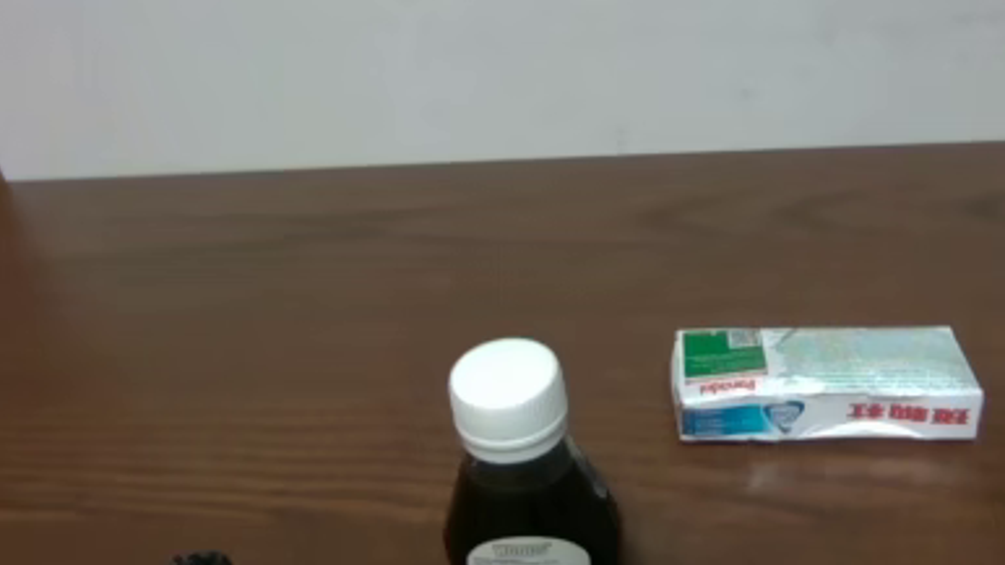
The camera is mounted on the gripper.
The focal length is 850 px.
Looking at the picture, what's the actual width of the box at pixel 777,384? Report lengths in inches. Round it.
2 in or so.

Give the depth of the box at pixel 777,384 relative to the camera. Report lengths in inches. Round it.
About 13 in from the camera.

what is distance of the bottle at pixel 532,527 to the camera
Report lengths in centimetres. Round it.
About 23 cm from the camera.

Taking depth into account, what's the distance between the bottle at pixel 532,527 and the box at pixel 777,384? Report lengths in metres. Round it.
Approximately 0.14 m.

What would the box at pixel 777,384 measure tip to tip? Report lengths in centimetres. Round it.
close to 12 cm

